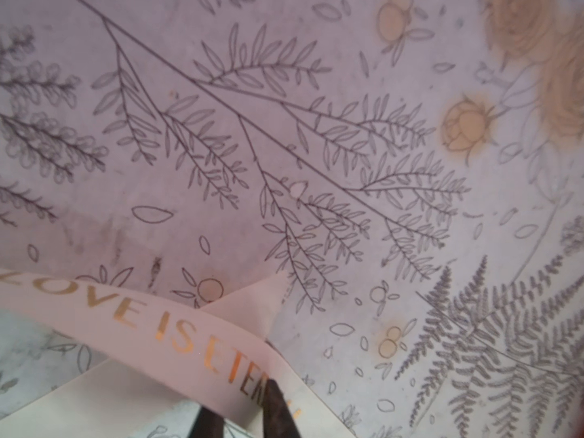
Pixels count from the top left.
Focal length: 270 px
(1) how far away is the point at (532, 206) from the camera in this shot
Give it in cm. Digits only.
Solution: 13.4
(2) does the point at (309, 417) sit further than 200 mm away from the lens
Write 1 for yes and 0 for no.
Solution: 0
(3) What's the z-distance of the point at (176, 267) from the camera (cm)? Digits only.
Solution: 8.0
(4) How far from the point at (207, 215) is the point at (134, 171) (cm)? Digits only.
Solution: 2.4
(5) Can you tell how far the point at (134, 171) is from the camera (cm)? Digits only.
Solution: 7.1
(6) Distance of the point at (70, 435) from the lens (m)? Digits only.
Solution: 0.073
